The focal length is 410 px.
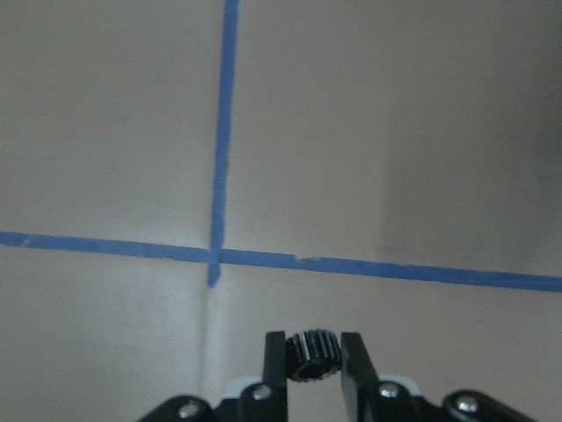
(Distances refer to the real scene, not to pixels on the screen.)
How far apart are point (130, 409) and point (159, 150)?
186 mm

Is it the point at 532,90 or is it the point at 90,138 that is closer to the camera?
the point at 532,90

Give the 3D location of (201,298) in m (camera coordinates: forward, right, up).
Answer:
(0.286, -0.057, -0.061)

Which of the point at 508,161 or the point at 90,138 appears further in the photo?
the point at 90,138

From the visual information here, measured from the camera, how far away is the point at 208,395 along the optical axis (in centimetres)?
28.7

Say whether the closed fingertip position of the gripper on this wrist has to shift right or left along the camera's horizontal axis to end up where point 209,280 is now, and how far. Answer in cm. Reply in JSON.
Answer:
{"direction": "left", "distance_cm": 6.3}

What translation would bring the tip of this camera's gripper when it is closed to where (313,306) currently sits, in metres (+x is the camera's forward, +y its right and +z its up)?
(0.119, 0.009, -0.007)

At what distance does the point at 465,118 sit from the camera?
0.267 metres

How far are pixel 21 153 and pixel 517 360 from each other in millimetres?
372

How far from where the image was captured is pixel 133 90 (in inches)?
11.24

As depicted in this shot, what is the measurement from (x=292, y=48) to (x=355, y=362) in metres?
0.214

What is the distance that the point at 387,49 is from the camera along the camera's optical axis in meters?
0.270

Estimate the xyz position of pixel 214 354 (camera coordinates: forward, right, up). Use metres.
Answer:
(0.286, -0.048, -0.101)

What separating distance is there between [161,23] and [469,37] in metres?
0.207

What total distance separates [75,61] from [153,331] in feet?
0.653

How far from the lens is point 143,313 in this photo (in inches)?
11.41

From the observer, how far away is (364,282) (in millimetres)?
276

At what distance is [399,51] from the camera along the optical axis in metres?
0.269

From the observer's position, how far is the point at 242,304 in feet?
0.929

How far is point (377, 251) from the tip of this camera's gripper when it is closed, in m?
0.129

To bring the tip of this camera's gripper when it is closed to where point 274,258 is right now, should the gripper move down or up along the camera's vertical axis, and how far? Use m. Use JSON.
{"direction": "up", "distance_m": 0.025}

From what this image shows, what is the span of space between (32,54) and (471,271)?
1.115 feet

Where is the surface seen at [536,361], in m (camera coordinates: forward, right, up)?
(0.267, 0.167, -0.099)

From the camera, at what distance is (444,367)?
272mm
